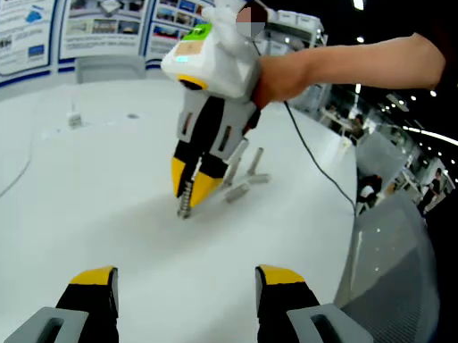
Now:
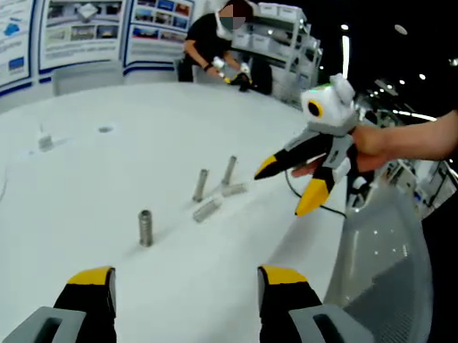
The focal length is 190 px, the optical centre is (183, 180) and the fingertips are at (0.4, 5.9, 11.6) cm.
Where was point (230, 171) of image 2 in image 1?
[256, 162]
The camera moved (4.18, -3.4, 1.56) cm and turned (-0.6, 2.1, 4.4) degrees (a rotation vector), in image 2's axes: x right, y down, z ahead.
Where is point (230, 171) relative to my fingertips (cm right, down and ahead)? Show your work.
Same point in image 1: (256, 162)
Lens distortion: too large to triangulate
Estimated depth ≈ 33.7 cm
Right of the camera ≈ 8.5 cm
Down from the camera ≈ -1.5 cm
Offset = (right, down, depth) - fingertips = (8.5, -1.5, 33.7) - (0.4, 5.9, 11.6) = (8.1, -7.4, 22.1) cm
If I closed now, would that point be between the fingertips? no
